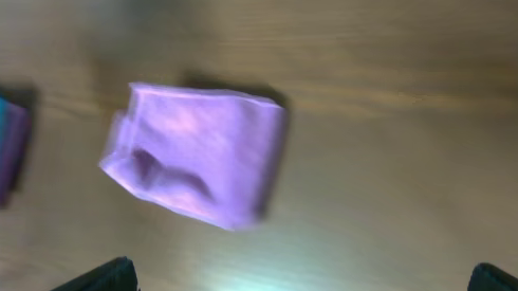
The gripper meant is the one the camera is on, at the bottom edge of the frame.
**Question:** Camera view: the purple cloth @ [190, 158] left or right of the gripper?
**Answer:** left

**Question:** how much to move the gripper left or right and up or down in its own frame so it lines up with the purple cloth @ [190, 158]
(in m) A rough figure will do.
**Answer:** Shift 0.10 meters to the left and 0.06 meters down.

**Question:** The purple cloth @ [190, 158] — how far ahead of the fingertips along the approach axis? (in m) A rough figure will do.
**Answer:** About 0.22 meters, forward only.

